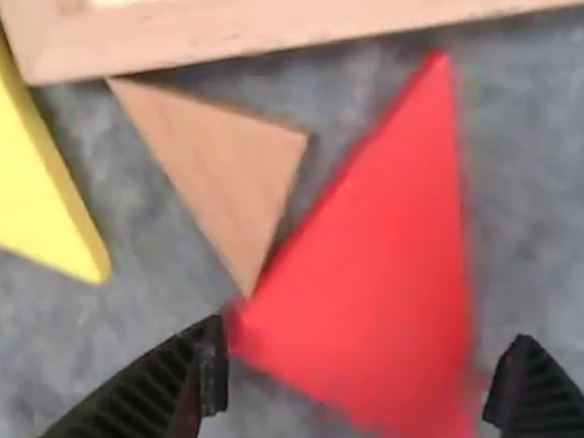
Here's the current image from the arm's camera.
What distance separates the surface at (485, 269) from the camera? Report lengths in meters. Tell me briefly.
Around 0.128 meters.
How far does the camera sit from the red triangle at (386, 266)? Report lengths in meters. Tell me briefly.
0.119 meters.
How far away from the viewer does the surface at (314, 279) sit? Report lengths in meters. Tell me briefly.
0.119 meters or so.
the depth at the surface at (82, 81)? Report lengths in meters. Tell me briefly.
0.108 meters, roughly.
The surface at (236, 324) or the surface at (161, 57), farther from camera? Tell me briefly.
The surface at (236, 324).
